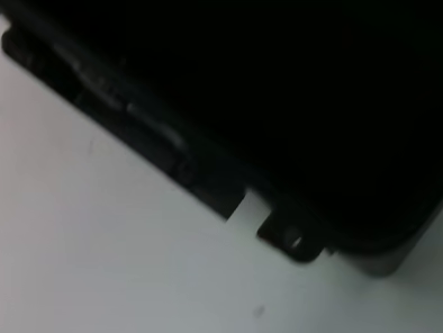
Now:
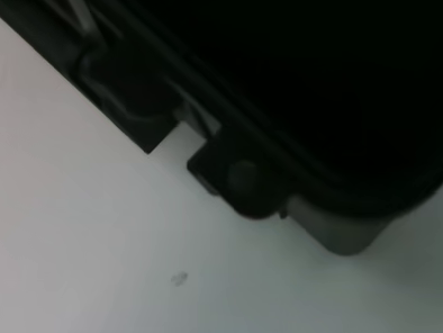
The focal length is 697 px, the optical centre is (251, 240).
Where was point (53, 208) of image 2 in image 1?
[158, 270]
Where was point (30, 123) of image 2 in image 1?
[134, 209]
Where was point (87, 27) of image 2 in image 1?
[178, 143]
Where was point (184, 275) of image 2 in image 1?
[261, 308]
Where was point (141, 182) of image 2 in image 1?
[220, 243]
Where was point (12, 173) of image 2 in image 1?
[126, 248]
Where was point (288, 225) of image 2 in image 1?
[334, 261]
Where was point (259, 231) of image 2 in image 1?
[313, 268]
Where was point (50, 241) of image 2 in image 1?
[159, 295]
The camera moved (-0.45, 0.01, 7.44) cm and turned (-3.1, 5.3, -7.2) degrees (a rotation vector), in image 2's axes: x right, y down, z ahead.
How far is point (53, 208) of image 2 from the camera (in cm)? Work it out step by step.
Match in image 1: (158, 270)
Lens distortion: small
Without the rotation = (158, 270) rotated by (3.1, -5.3, 7.2) degrees = (91, 216)
Disparity in x = 91 - 53 = 38 px
Pixels from centre = 91 - 251 = -160 px
Depth = (focal length × move right - pixels from centre × move ahead) / disparity = (697 × (-0.45) - (-160) × 7.44) / 38 = (-313.65 - (-1190.4)) / 38 = 876.75 / 38 = 23.1 cm
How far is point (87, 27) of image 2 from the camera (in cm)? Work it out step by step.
Match in image 1: (178, 143)
Lens distortion: small
Without the rotation = (178, 143) rotated by (3.1, -5.3, 7.2) degrees = (127, 90)
Disparity in y = 90 - 27 = 63 px
Pixels from centre = 90 - 240 = -150 px
Depth = (focal length × move down - pixels from centre × move ahead) / disparity = (697 × 0.01 - (-150) × 7.44) / 63 = (6.97 - (-1116)) / 63 = 1122.97 / 63 = 17.8 cm
